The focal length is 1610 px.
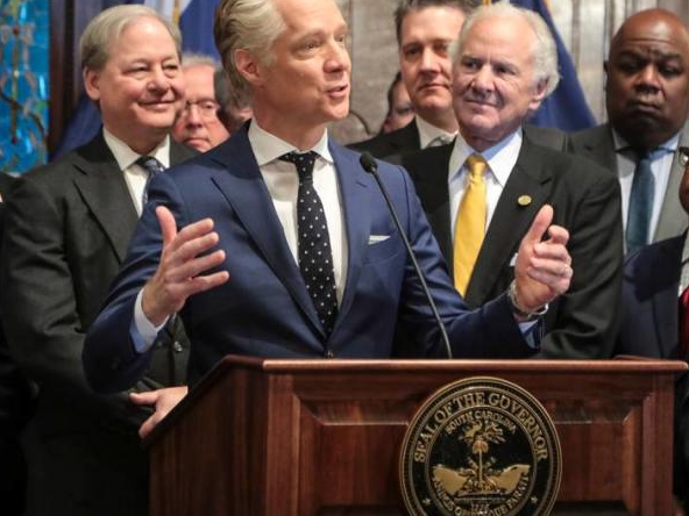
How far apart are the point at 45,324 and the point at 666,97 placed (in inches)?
74.4

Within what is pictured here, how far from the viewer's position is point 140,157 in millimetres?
3788

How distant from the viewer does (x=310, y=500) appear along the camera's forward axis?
7.64 feet

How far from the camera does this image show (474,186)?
3688 millimetres

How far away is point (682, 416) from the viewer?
11.5 ft

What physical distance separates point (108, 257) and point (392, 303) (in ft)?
3.10

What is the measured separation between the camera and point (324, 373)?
2.33 m

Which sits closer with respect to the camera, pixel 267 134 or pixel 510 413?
pixel 510 413

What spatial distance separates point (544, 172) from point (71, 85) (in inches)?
104

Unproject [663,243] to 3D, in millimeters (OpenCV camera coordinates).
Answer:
(793, -36, 3977)

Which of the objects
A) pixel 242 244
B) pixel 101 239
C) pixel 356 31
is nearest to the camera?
pixel 242 244

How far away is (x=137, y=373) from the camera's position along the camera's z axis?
2702 millimetres

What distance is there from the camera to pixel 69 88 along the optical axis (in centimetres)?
585

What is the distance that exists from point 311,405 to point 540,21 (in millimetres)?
1815

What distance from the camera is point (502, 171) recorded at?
3.71 metres

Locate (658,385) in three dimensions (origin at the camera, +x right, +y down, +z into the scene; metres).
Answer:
(0.49, 0.20, 2.52)

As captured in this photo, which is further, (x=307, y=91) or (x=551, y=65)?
(x=551, y=65)

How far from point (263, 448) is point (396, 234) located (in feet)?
2.37

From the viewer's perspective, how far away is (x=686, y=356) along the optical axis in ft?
12.5

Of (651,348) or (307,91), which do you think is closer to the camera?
(307,91)

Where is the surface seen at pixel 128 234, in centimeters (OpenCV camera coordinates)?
(-49, -5, 361)

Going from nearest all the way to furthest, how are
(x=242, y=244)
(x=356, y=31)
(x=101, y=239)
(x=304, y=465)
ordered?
1. (x=304, y=465)
2. (x=242, y=244)
3. (x=101, y=239)
4. (x=356, y=31)

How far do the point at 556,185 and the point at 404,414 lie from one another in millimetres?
1399
